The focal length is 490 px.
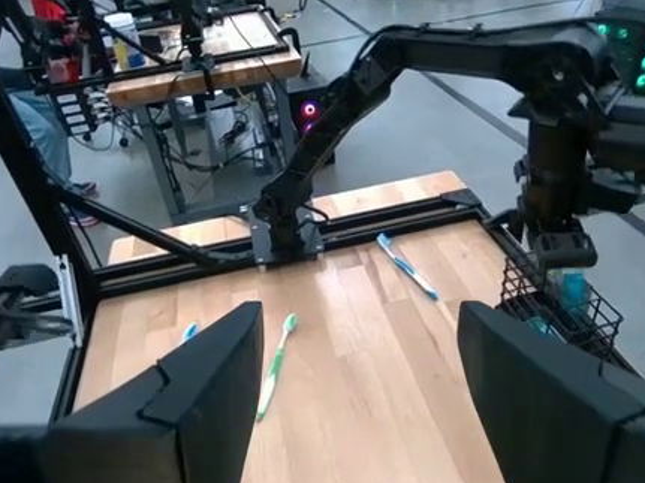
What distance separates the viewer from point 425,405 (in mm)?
624

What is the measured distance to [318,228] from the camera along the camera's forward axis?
925 mm

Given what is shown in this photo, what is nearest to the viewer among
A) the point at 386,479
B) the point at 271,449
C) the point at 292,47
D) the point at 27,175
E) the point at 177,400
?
the point at 177,400

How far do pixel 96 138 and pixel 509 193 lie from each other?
286.5 centimetres

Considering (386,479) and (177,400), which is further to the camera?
(386,479)

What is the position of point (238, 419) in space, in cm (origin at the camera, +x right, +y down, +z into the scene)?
(-1.4, 3.1, 8.4)

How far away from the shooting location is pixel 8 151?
0.681m

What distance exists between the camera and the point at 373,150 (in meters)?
3.063

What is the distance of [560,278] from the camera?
63.3 centimetres

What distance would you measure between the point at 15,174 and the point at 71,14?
1556 mm

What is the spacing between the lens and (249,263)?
883 mm

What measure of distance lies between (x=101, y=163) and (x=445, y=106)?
242.3 centimetres

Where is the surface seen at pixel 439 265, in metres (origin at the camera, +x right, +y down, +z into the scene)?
(0.201, 0.041, 0.839)

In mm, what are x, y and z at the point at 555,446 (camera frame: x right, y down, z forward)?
(34, 30, 71)

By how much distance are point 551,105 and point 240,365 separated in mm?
467

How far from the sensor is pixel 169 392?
0.064 meters

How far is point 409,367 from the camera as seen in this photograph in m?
0.674

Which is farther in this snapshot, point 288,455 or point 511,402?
point 288,455

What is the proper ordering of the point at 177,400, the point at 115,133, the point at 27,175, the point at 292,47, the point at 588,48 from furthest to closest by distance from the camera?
the point at 115,133 > the point at 292,47 > the point at 27,175 > the point at 588,48 > the point at 177,400

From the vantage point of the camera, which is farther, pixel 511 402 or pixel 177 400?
pixel 511 402

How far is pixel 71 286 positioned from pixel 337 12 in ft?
18.936

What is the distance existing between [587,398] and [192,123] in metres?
3.369

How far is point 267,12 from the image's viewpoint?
2579 mm
